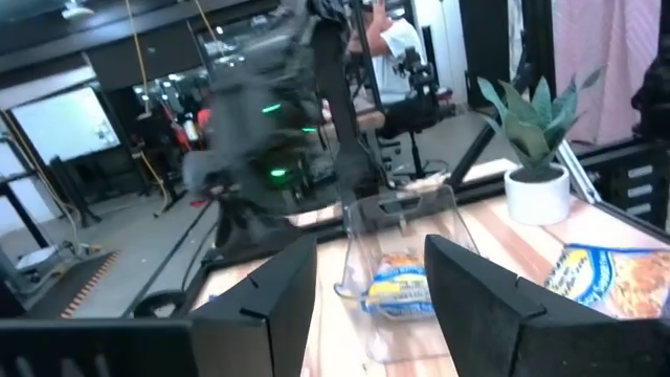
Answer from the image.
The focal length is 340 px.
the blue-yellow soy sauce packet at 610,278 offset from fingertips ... Right 25 cm, down 13 cm and forward 18 cm.
